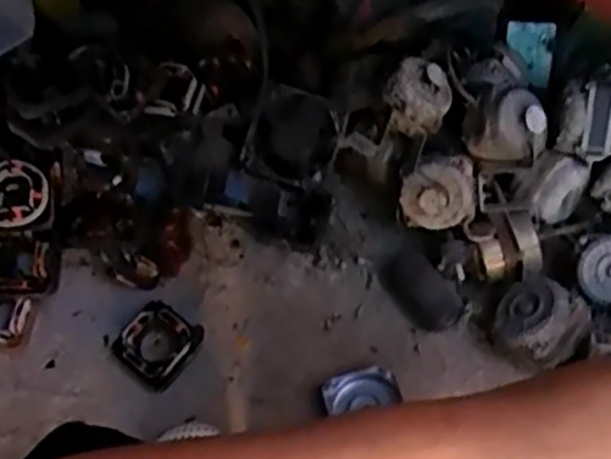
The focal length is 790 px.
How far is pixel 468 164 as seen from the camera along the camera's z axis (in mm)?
900

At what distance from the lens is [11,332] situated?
0.905 metres

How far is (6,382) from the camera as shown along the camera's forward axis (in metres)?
0.907

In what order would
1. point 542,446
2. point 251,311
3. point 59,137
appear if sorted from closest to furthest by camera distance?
1. point 542,446
2. point 59,137
3. point 251,311

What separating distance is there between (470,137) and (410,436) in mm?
668

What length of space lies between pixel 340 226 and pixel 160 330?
25.2 centimetres

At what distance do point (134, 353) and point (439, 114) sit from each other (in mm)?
448

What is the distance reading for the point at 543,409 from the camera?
277 mm

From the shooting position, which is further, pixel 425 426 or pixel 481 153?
pixel 481 153

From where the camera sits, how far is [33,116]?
84.7cm

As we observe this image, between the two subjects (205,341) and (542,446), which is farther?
(205,341)

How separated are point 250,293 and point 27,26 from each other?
0.432 meters

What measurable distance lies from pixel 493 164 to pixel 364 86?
0.199m

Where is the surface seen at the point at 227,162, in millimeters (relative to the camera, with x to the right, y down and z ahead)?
(-96, -81, 970)

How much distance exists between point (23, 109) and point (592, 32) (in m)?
0.717

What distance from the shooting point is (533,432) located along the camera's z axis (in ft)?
0.892

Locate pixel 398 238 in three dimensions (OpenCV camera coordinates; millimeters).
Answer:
(111, 11, 952)

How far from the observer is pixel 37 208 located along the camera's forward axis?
87.0cm

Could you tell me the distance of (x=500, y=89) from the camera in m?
0.879

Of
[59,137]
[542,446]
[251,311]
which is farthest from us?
[251,311]

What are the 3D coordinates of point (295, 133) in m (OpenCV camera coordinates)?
(-0.012, -0.116, 0.959)

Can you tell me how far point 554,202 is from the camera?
36.15 inches
